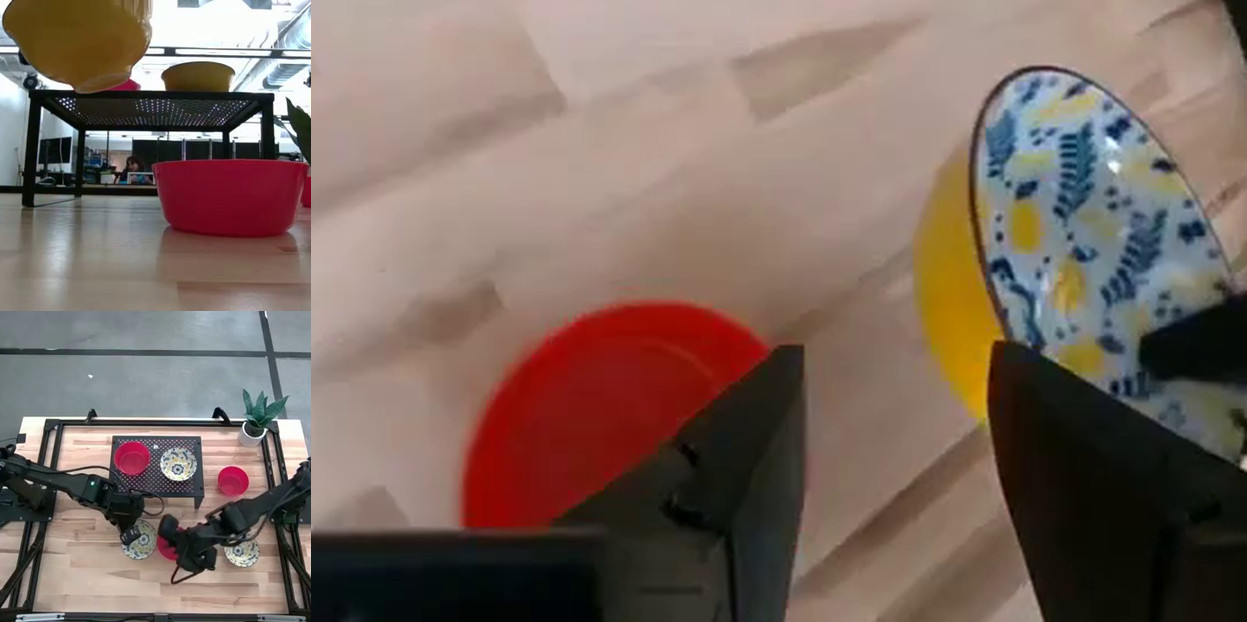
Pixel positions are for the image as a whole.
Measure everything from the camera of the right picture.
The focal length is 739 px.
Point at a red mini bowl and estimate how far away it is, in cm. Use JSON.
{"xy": [607, 413], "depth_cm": 28.5}
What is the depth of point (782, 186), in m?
0.332
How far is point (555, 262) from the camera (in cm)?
28.3
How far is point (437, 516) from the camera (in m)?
0.258
